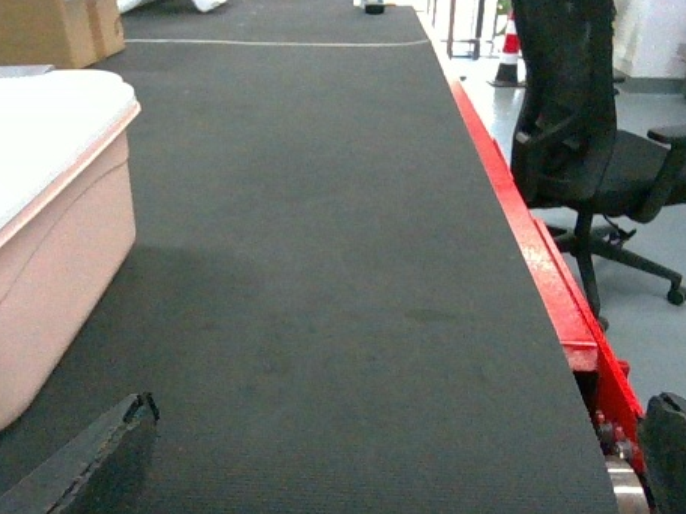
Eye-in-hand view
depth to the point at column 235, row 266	0.564 meters
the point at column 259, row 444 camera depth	0.377 meters
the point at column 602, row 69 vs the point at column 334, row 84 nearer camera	the point at column 334, row 84
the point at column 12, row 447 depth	0.370 meters
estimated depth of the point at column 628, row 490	0.363 meters
